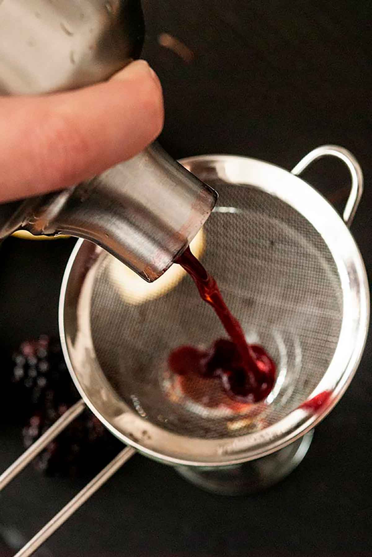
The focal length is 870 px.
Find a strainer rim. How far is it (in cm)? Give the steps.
Position in the image: (285, 422)
Edge pixels: (174, 462), (339, 217)
Size in pixels = √((339 - 174)² + (462 - 217)²) = 295 px
Physical size ≈ 8.5 cm
Distance = focal length · physical size / size in pixels = 870 · 8.5 / 295 = 25.1 cm
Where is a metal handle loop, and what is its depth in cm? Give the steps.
Position in the image: (352, 170)
Edge pixels: (317, 147), (359, 201)
Size in pixels = √((359 - 317)² + (201 - 147)²) = 68 px
Physical size ≈ 2.0 cm
Distance = focal length · physical size / size in pixels = 870 · 2.0 / 68 = 25.6 cm
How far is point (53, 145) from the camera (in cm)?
16.8
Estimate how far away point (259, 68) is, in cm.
33.3
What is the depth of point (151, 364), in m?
0.299
